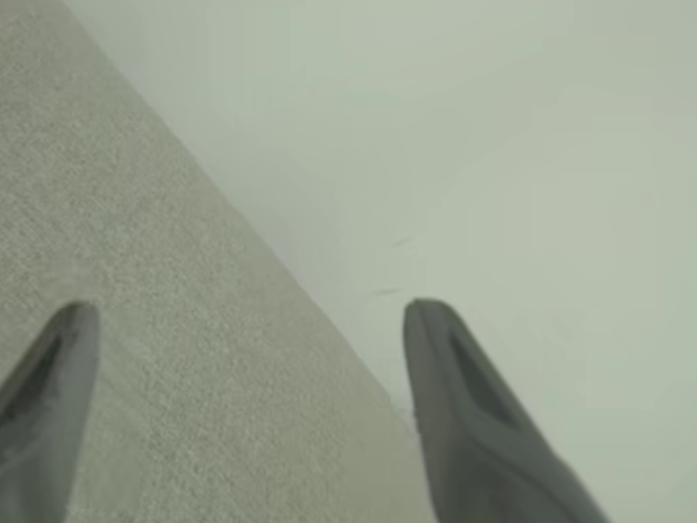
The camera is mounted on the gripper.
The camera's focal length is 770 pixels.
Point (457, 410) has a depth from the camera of 8.8 cm.
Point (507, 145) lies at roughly 61.0 cm from the camera.
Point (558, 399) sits 71.9 cm from the camera.
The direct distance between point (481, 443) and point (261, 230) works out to 55.9 cm.
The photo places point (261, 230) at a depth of 63.3 cm.
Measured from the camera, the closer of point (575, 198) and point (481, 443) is point (481, 443).
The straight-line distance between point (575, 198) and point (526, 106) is 8.7 cm.
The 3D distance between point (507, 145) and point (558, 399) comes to 25.1 cm.
